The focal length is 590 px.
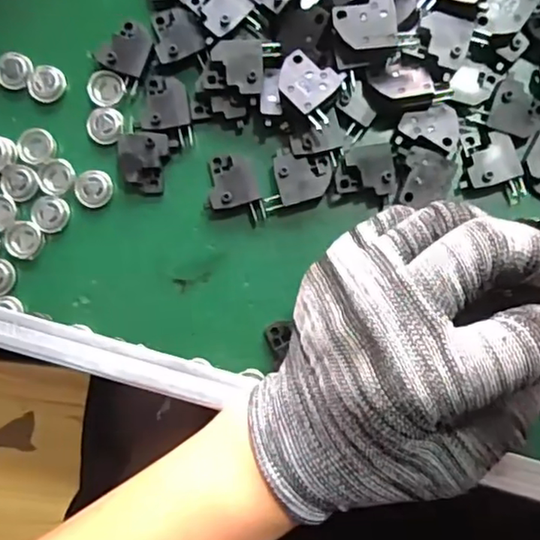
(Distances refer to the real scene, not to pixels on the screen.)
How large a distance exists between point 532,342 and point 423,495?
0.068m

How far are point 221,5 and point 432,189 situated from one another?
13.2 cm

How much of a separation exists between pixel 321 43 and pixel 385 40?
30 millimetres

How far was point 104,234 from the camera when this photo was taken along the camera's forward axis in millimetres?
292

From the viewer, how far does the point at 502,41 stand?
10.88 inches

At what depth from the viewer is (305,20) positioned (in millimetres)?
272

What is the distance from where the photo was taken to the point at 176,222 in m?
0.291

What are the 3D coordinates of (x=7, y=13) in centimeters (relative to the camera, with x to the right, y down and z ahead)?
(-13.5, -13.2, 30.2)

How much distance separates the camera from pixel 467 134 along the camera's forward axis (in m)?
0.282

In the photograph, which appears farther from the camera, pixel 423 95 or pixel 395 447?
pixel 423 95

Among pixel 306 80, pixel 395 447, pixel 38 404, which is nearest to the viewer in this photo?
pixel 395 447

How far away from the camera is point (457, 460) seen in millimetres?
197

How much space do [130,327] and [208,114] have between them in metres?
0.112

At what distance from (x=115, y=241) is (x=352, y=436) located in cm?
15.9

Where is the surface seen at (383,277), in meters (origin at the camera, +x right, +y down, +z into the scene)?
(0.037, 0.002, 0.194)

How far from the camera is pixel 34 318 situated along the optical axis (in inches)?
11.18

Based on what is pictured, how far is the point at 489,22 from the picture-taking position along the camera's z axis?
0.884 feet

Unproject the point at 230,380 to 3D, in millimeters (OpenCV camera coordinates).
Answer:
(-18, 52, 277)

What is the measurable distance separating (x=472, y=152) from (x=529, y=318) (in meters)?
0.130

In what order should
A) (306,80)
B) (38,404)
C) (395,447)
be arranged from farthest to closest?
(38,404), (306,80), (395,447)

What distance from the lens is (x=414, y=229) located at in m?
0.198

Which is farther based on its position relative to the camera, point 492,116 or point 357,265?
point 492,116

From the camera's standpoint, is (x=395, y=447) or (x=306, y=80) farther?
(x=306, y=80)
